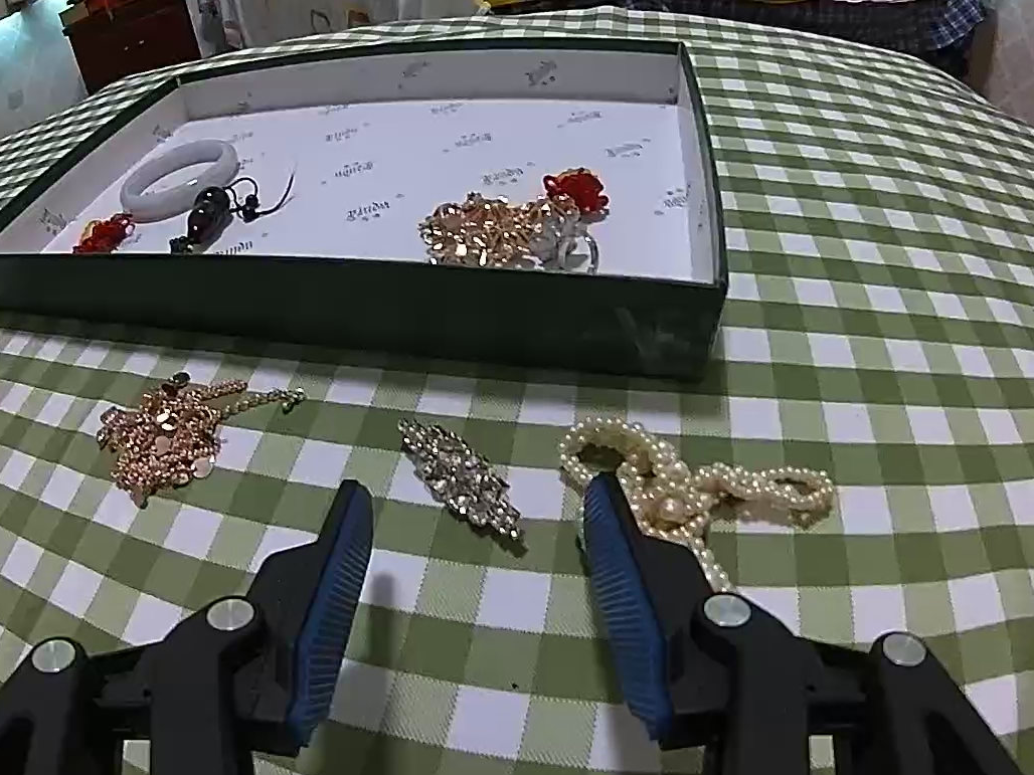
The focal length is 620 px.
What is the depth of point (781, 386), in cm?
16.1
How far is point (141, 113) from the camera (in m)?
0.337
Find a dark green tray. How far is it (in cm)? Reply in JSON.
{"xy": [343, 307], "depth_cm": 17.6}
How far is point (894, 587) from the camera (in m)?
0.112
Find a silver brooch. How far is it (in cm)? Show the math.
Pixel: (461, 474)
Edge pixels: (442, 507), (485, 457)
Size in the image = sqrt((485 - 442)^2 + (507 - 457)^2) = 66 px
True size ≈ 1.6 cm
Depth = focal length * true size / size in the image = 620 * 1.6 / 66 = 15.0 cm
